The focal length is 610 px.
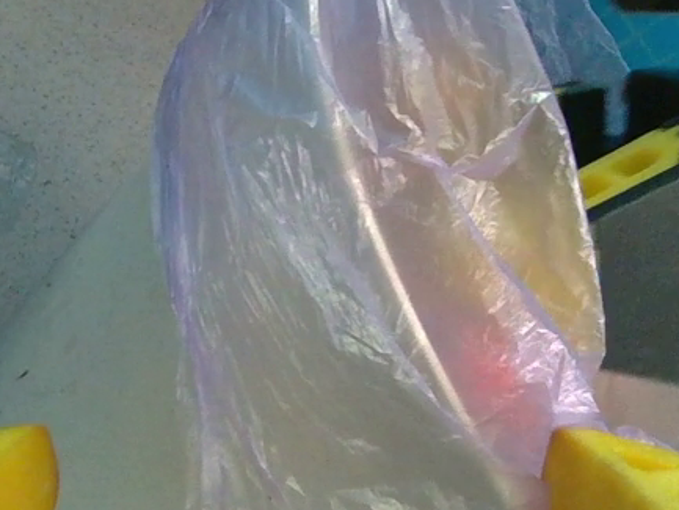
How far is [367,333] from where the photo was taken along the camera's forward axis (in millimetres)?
90

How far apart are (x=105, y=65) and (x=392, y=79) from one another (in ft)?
1.638

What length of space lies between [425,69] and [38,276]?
1.151 feet

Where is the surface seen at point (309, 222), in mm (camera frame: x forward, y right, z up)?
(93, -5, 5)

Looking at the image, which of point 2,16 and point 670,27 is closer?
point 2,16

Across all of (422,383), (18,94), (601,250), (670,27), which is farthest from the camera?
(670,27)

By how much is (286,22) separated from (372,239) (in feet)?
0.126

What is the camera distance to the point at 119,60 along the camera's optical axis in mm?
543

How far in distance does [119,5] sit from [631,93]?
0.537 m

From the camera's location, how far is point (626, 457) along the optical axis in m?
0.082

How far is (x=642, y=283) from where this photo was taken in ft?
0.441

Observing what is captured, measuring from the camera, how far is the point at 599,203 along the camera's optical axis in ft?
0.434

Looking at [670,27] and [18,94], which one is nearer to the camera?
[18,94]

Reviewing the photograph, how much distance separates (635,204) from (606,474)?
0.219 feet

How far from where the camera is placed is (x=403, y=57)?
0.327 ft

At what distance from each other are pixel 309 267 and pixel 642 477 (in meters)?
0.050

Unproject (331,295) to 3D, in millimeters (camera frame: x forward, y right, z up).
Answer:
(91, -1, -6)

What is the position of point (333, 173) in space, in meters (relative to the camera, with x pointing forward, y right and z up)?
(0.093, -0.001, 0.012)

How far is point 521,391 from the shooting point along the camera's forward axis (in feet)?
0.313

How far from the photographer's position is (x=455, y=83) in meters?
0.103

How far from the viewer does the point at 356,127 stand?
9.4 cm

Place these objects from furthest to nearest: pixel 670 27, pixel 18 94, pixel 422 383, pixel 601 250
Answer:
pixel 670 27 → pixel 18 94 → pixel 601 250 → pixel 422 383
